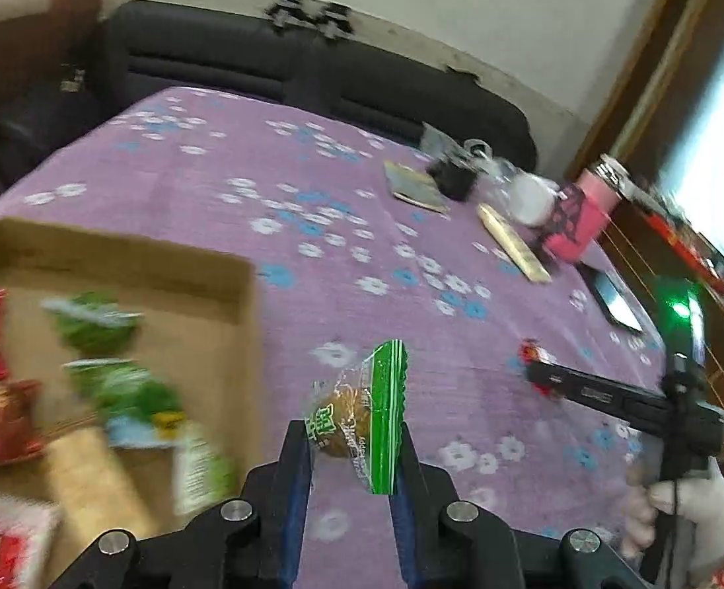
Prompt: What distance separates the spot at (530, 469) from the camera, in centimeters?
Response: It's 26.4 centimeters away.

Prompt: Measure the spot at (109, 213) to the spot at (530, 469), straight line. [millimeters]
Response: Around 396 millimeters, point to point.

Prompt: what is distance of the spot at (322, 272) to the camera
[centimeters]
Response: Somewhere near 34.5 centimeters.

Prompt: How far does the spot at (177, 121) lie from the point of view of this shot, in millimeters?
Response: It's about 481 millimeters away.

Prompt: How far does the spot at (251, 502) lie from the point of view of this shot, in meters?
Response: 0.079 meters, roughly.

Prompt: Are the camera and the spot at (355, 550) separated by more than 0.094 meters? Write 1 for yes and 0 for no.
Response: 1

